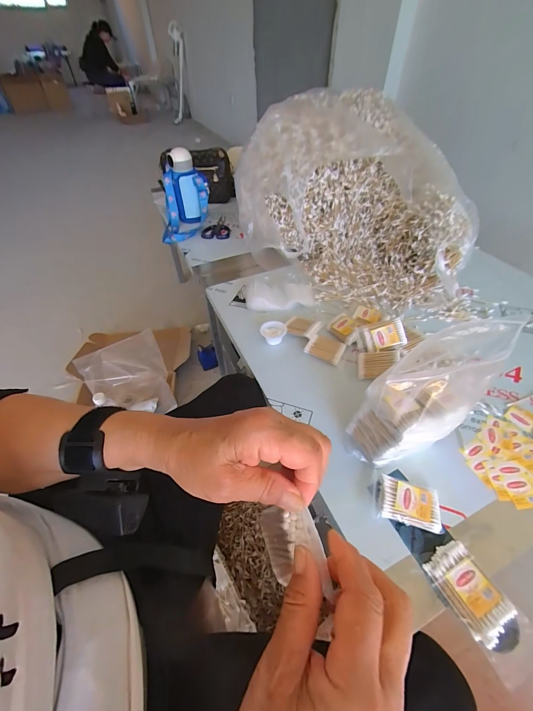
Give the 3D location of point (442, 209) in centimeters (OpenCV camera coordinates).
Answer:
(37.6, -31.2, 63.0)

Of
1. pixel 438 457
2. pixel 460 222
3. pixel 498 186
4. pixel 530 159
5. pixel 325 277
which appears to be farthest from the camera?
pixel 498 186

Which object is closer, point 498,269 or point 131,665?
point 131,665

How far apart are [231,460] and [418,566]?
1.069 feet

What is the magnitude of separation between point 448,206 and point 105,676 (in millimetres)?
828

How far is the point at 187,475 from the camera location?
198mm

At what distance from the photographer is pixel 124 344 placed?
1060 millimetres

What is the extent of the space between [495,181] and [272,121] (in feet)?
3.876

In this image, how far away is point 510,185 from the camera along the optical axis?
4.275 feet

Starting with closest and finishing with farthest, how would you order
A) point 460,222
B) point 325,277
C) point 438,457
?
point 438,457 < point 460,222 < point 325,277

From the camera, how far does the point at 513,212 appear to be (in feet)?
4.591

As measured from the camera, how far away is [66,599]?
215mm

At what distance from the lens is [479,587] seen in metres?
0.335

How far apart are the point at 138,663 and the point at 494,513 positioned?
0.440 m

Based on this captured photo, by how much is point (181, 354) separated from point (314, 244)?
76.1cm

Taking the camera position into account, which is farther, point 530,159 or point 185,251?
point 530,159

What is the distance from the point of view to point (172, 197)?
97.8cm

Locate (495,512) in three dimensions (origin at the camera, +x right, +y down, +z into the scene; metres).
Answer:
(0.310, 0.212, 0.398)

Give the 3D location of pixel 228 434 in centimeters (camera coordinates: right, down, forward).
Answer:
(-2.5, 5.1, 19.2)

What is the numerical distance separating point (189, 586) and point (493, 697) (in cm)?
73.5

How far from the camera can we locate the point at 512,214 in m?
1.411

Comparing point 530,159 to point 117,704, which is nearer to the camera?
point 117,704

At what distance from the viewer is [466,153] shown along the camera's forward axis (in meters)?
1.252
